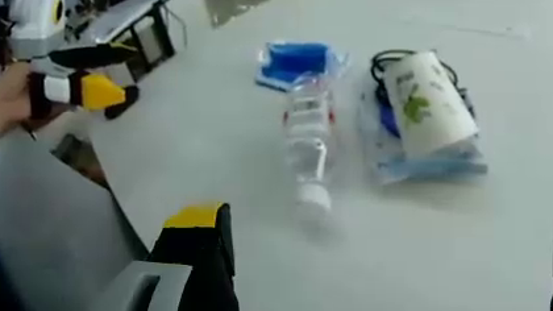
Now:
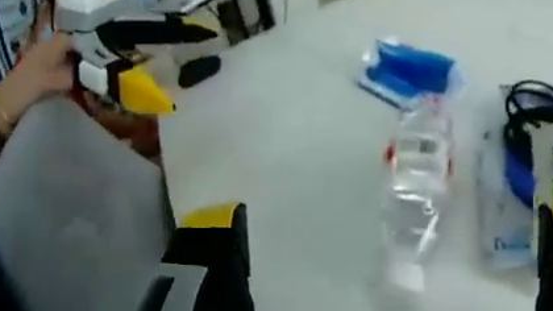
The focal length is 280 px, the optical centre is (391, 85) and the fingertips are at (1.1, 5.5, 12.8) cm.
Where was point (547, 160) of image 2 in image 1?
[395, 89]
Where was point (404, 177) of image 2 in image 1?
[296, 128]
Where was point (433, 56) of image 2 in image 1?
[313, 45]
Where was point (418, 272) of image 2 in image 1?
[322, 192]
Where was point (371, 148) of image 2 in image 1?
[273, 128]
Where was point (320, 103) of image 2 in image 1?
[228, 103]
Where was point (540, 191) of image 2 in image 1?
[396, 114]
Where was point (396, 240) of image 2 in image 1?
[297, 171]
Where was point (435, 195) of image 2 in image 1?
[321, 135]
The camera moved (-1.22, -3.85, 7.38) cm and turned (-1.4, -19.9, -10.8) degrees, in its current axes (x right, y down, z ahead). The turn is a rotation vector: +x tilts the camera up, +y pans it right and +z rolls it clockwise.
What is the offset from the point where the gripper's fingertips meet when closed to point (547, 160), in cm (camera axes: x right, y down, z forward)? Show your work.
In image 1: (395, 89)
Lens distortion: too large to triangulate
Depth ≈ 14.6 cm
Right of the camera ≈ 9.4 cm
Down from the camera ≈ 4.5 cm
From the fingertips = (right, down, depth) - fingertips = (9.4, 4.5, 14.6) - (1.1, 5.5, 12.8) = (8.3, -1.0, 1.8) cm
Would the fingertips close on that exact spot? no
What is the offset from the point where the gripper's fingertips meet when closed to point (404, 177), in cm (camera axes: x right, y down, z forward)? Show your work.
In image 1: (296, 128)
Lens distortion: small
Without the rotation = (296, 128) rotated by (1.4, 19.9, 10.8) degrees = (391, 110)
Parallax in y = 110 - 177 = -67 px
Pixels from centre = 110 - 85 = 25 px
Depth = (focal length · move down - pixels from centre · move ahead) / parallax = (280 · (-3.85) - 25 · 7.38) / (-67) = (-1078 - 184.5) / (-67) = -1262.5 / (-67) = 18.8 cm
Right of the camera ≈ 0.9 cm
Down from the camera ≈ 6.4 cm
From the fingertips = (right, down, depth) - fingertips = (0.9, 6.4, 18.8) - (1.1, 5.5, 12.8) = (-0.2, 0.9, 6.0) cm
Would the fingertips close on that exact spot? no
